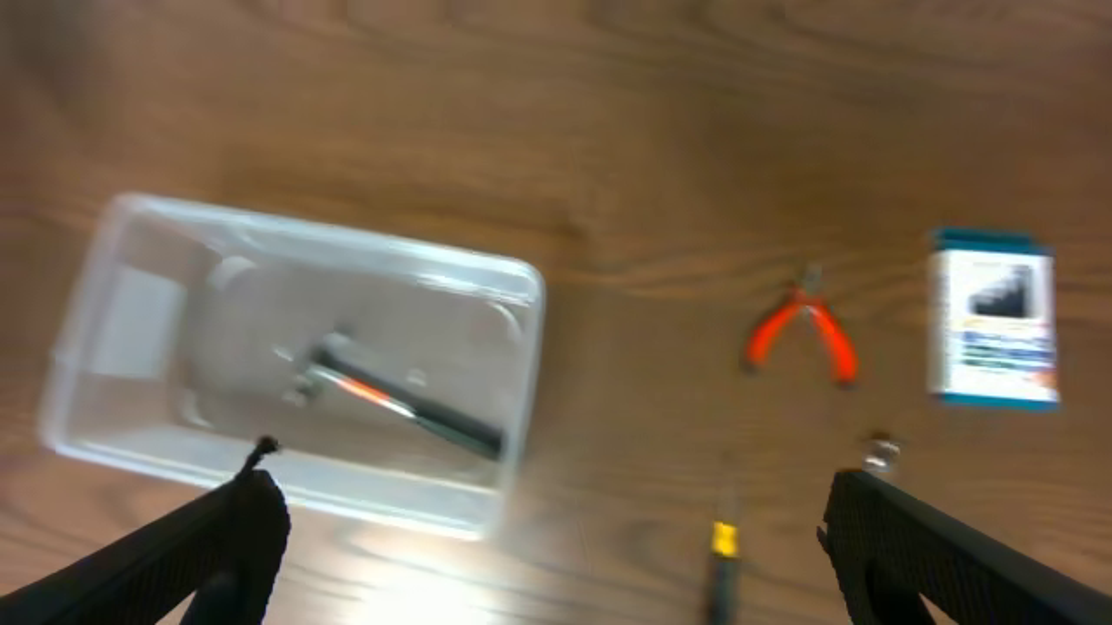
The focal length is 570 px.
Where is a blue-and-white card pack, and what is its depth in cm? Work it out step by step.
Location: (994, 322)
Edges: (993, 233), (993, 405)
Apparent size = 405 - 233 = 172 px
Actual size ~ 14.2 cm
Distance from the camera = focal length * actual size / apparent size = 570 * 14.2 / 172 = 47.1 cm
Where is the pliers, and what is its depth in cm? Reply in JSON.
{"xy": [834, 346], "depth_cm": 45.8}
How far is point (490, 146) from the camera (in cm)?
50.0
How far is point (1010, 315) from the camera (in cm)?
44.0
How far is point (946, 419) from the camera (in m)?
0.45
